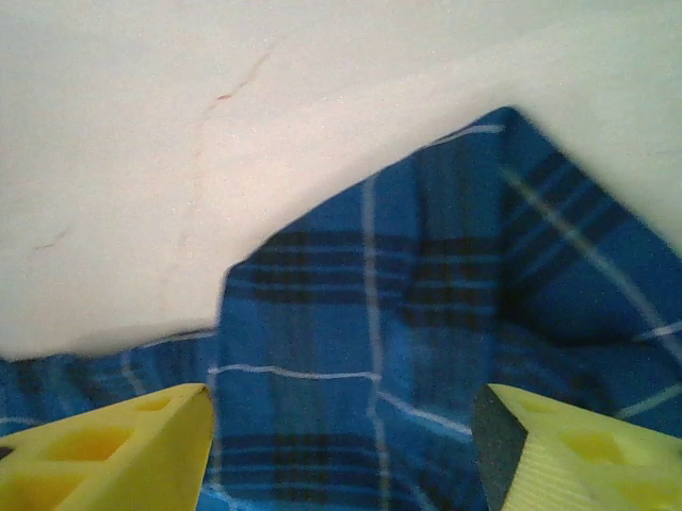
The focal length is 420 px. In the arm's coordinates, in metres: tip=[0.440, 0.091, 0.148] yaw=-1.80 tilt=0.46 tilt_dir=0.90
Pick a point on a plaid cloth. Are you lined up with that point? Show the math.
Plaid cloth: pixel (474, 265)
Going straight down, the gripper lands at: (437, 278)
Offset right in the picture ≈ 0.015 m
Offset up in the picture ≈ 0.008 m
Picture right, in the arm's axes = (cos(yaw), sin(yaw)) = (cos(-1.80), sin(-1.80)) = (-0.227, -0.974)
Picture up, in the arm's axes = (-sin(yaw), cos(yaw)) = (0.974, -0.227)
Move = offset right * picture right + offset up * picture up = 0.015 * (-0.227, -0.974) + 0.008 * (0.974, -0.227) = (0.004, -0.016) m
Goal = tip + move = (0.440, 0.091) + (0.004, -0.016) = (0.444, 0.075) m
Length of the move = sqrt(0.004^2 + (-0.016)^2) = 0.016 m
Lined up (within 0.02 m)? 0.016 < 0.02, so yes
